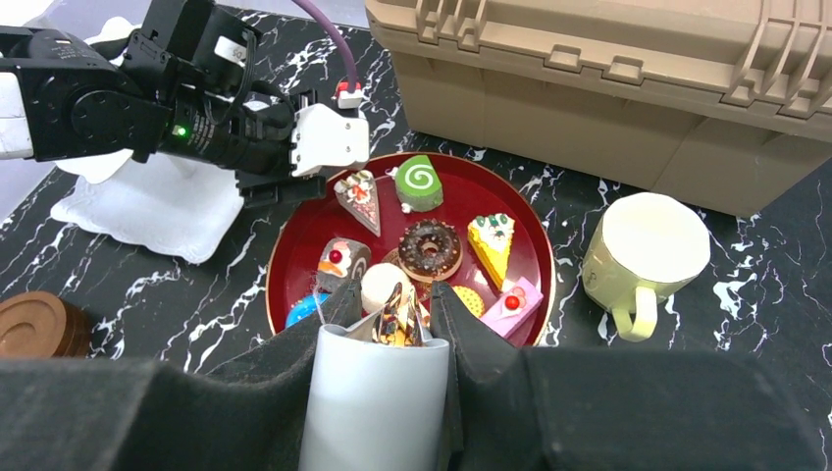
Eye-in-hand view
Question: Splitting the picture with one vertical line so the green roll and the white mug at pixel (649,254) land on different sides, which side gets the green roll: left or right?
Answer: Left

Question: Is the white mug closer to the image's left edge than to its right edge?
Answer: No

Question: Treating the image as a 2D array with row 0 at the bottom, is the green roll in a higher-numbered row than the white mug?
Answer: Yes

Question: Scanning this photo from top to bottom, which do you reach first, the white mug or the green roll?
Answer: The green roll

